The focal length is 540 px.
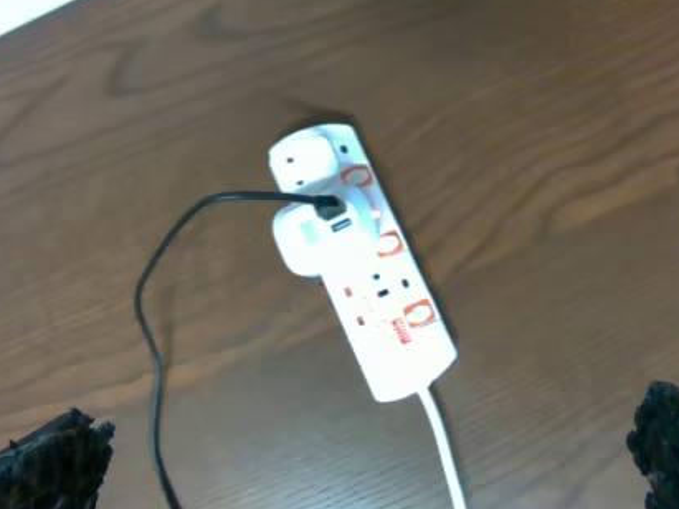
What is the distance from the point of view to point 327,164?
0.39 metres

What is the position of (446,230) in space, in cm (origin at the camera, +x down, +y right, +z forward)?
(-1.8, 8.2, 40.8)

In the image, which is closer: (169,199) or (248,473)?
(248,473)

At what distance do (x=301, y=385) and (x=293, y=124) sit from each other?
0.676 feet

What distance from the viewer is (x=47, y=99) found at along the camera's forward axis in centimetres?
46.8

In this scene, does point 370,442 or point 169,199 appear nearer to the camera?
point 370,442

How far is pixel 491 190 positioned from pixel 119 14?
1.158ft

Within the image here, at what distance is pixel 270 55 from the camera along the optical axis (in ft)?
1.46

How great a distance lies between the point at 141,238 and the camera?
441mm

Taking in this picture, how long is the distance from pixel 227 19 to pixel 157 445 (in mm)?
352

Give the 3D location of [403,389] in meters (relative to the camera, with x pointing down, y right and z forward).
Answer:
(0.094, 0.045, 0.373)

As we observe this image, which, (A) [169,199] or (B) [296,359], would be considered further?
(A) [169,199]

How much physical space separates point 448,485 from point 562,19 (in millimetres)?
364

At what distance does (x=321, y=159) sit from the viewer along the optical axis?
393 millimetres

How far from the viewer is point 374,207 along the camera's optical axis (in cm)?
38.9

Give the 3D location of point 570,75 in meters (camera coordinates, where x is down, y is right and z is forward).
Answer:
(-0.138, 0.179, 0.408)

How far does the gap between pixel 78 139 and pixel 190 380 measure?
227 millimetres

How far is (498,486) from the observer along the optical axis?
0.38 m

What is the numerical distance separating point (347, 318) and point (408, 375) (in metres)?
0.06

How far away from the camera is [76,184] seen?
454 millimetres

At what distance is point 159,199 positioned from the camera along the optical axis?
44.2 cm
